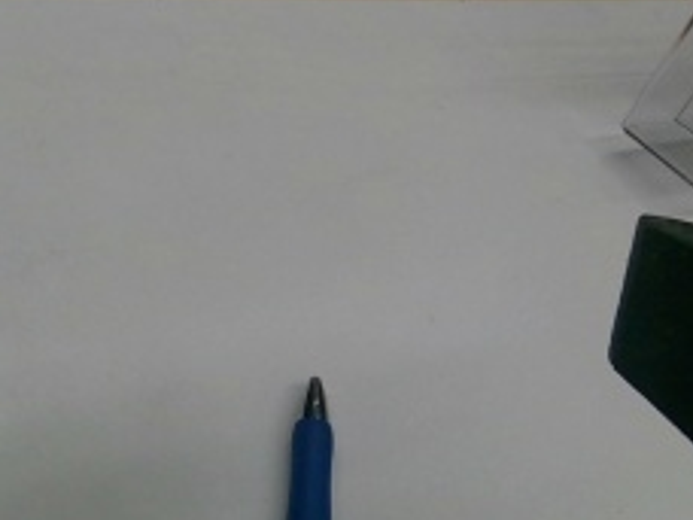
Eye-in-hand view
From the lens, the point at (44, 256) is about 21cm away.
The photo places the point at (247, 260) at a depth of 24cm.
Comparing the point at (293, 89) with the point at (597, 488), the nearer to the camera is the point at (597, 488).
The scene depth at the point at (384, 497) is 19cm.
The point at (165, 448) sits 18cm from the camera.
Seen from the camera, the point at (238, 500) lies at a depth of 18cm.
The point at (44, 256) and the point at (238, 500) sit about 10cm from each other.
